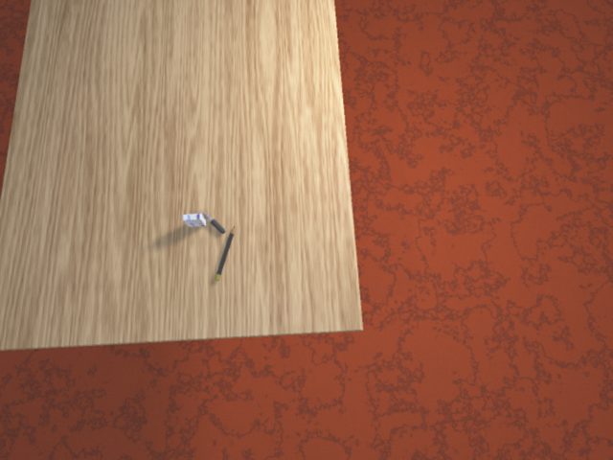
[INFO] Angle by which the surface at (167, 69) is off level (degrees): 0
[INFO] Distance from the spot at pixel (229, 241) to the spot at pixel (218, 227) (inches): 1.6
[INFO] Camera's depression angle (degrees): 74
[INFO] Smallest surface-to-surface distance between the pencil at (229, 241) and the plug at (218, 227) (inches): 0.4
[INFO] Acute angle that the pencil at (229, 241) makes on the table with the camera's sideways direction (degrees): 75
